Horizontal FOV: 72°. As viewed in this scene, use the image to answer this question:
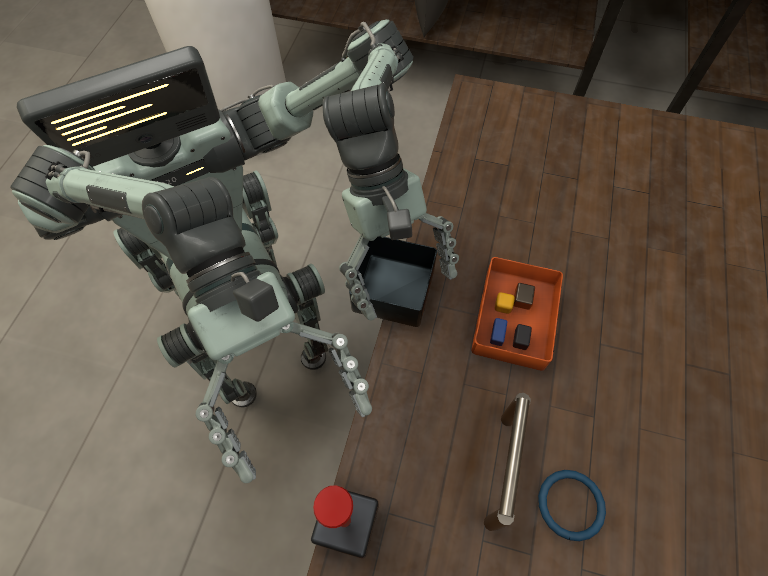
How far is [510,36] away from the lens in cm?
229.3

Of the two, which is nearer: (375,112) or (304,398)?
(375,112)

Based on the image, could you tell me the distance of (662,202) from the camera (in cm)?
133.9

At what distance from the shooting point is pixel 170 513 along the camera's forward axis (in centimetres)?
172.5

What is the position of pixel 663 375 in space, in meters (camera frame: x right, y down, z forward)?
(0.592, 0.185, 1.125)

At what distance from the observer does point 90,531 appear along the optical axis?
1.701 metres

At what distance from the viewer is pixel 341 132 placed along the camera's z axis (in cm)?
56.0

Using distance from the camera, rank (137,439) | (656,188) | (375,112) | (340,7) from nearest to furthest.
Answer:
(375,112) → (656,188) → (137,439) → (340,7)

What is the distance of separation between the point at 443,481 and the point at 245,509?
3.171ft

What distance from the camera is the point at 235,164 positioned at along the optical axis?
1.074 meters

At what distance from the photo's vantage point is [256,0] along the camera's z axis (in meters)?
1.903

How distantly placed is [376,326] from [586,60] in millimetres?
1389

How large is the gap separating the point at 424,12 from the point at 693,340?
5.471 ft

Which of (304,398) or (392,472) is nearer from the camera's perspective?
(392,472)

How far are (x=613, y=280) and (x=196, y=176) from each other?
0.946 meters

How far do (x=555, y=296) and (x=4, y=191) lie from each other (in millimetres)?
2411

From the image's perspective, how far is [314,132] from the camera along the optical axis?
2.507 metres

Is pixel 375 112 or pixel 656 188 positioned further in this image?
pixel 656 188

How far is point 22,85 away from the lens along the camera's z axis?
2.668 metres

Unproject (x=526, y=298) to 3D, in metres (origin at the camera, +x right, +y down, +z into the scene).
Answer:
(0.315, 0.023, 1.173)

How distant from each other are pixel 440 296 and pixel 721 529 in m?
0.695

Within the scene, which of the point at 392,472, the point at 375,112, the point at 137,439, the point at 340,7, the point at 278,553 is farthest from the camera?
the point at 340,7

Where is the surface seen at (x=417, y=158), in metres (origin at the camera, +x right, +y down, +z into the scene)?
(0.153, -0.592, 2.428)
